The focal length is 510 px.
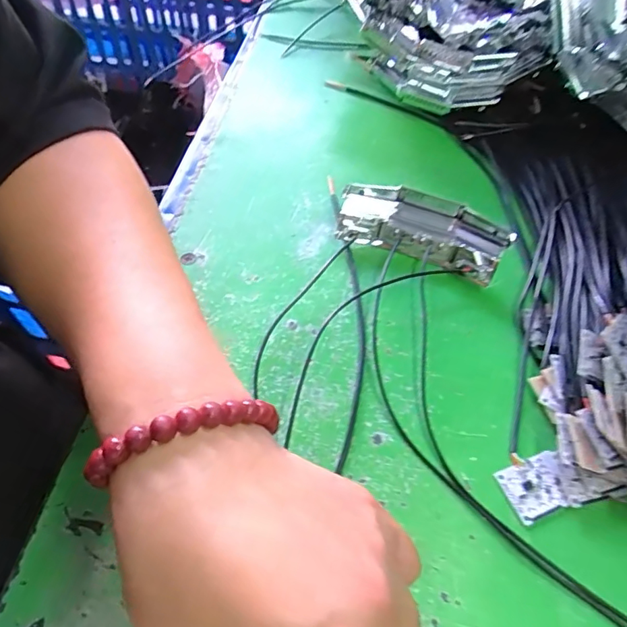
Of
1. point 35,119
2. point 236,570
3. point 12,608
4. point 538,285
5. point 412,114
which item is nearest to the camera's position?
point 236,570

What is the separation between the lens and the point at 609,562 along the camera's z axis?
222mm

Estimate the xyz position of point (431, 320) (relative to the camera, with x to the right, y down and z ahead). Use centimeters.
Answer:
(6.6, 0.4, 28.7)

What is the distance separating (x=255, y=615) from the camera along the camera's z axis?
134 mm

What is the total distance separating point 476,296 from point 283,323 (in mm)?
115

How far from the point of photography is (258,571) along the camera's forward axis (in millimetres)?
138

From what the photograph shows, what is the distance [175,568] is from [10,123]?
0.622 ft

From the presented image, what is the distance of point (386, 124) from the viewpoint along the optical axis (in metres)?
0.40

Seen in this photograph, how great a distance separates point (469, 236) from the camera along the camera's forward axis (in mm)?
304

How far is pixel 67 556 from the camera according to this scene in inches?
8.39

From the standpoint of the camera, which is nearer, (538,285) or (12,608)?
(12,608)

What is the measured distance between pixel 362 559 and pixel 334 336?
5.49 inches

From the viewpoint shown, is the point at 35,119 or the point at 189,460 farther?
the point at 35,119

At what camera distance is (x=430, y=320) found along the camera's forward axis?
287 millimetres

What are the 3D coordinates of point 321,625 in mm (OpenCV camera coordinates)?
(2, 82, 135)

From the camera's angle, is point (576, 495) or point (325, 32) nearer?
point (576, 495)

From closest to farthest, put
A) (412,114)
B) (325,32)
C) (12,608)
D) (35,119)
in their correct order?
(12,608) → (35,119) → (412,114) → (325,32)

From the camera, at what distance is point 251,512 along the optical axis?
0.15m

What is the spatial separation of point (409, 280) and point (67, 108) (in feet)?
0.64

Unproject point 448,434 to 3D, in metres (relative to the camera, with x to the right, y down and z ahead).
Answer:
(0.066, 0.059, 0.250)

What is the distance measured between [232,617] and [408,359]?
0.17 meters

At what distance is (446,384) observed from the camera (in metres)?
0.27

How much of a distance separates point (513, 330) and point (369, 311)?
8.1 cm
